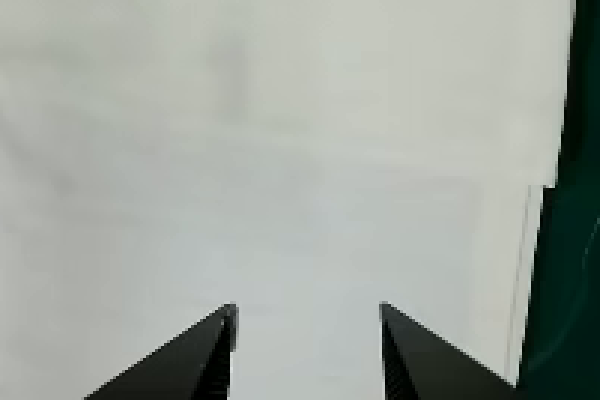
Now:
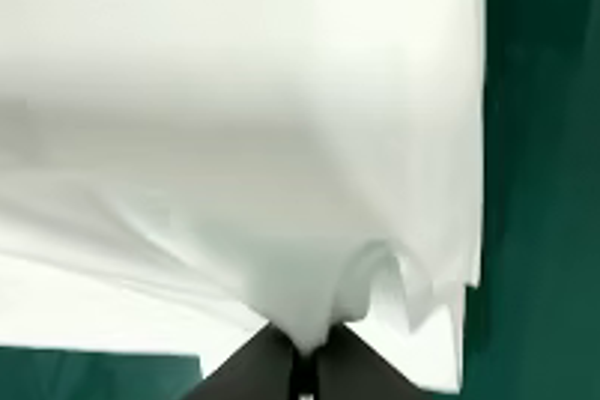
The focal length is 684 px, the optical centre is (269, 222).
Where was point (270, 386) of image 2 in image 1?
on the gripper
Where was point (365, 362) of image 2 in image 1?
on the gripper
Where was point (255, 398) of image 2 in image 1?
on the gripper
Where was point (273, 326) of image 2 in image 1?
on the gripper
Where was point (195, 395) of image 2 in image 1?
on the gripper
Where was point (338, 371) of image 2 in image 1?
on the gripper
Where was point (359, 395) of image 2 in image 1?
on the gripper
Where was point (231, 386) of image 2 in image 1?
on the gripper
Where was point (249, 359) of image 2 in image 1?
on the gripper
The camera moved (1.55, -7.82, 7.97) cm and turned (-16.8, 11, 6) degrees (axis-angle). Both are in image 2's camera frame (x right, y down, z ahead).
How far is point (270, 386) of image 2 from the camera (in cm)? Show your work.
Match in image 1: it moves with the camera, so can't triangulate
Depth: about 12.2 cm
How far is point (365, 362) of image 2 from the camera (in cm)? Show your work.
Match in image 1: it moves with the camera, so can't triangulate
Depth: about 13.0 cm
